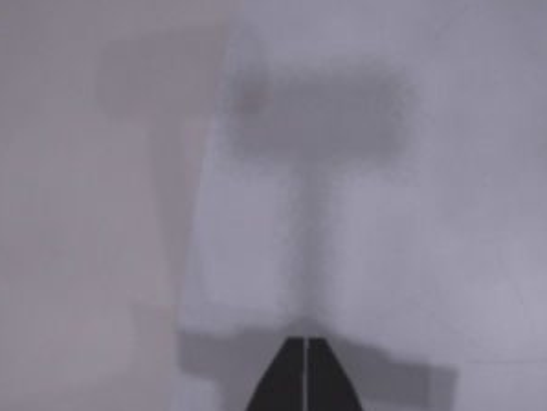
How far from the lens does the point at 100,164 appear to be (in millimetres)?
201

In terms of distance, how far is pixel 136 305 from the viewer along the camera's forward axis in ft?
0.63

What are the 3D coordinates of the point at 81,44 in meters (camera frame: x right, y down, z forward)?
(-0.105, -0.091, 0.211)

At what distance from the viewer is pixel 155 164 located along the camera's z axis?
18.9 cm

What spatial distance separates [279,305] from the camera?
163 millimetres

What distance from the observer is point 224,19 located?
179 mm

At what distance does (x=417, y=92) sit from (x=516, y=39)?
0.04 meters

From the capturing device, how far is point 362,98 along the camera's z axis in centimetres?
15.4

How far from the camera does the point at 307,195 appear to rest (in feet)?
0.53

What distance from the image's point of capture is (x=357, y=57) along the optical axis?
15.6cm

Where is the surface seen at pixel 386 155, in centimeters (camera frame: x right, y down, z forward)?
(4.0, -1.9, 15.1)

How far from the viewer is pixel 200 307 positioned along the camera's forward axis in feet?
0.57

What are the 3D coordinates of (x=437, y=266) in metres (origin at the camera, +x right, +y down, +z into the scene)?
(0.058, 0.021, 0.142)
